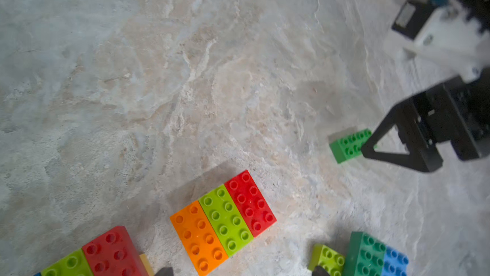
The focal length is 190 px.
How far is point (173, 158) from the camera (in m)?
0.238
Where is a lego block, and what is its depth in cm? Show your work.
Position in the image: (230, 226)
Edge pixels: (213, 228), (239, 213)
Size in pixels = sqrt((239 - 213)^2 + (228 - 213)^2) = 30 px
True size: about 3.0 cm
Depth = focal length * true size / size in pixels = 190 * 3.0 / 30 = 19.0 cm
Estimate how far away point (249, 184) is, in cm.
20.9
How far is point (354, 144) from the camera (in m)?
0.279
